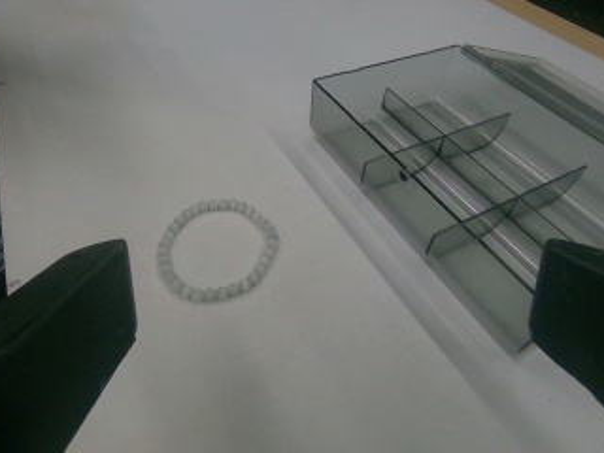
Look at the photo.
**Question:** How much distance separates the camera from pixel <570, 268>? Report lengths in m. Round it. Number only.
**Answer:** 0.08

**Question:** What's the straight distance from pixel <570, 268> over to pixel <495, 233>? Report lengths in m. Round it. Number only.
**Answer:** 0.16

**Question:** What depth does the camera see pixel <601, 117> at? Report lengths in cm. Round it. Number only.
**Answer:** 32

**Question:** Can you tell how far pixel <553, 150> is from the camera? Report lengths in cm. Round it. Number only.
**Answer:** 26

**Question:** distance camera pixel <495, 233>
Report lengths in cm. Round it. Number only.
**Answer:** 23

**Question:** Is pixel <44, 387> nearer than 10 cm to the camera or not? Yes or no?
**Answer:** yes

